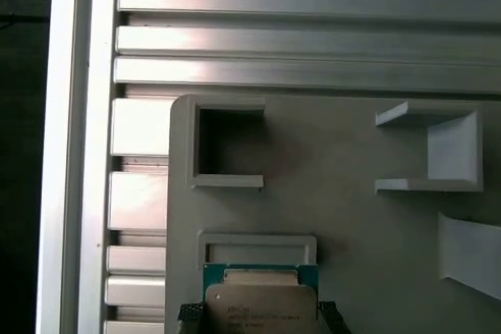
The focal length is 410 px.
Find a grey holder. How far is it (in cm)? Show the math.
Location: (453, 125)
Edge pixels: (428, 102), (429, 190)
Apparent span = √((429 - 428)² + (190 - 102)²) = 88 px
True span ≈ 3.8 cm
Distance from the camera = focal length · true span / apparent span = 410 · 3.8 / 88 = 17.7 cm
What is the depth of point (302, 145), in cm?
21.1
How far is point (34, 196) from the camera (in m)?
1.060
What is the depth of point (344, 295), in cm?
20.7
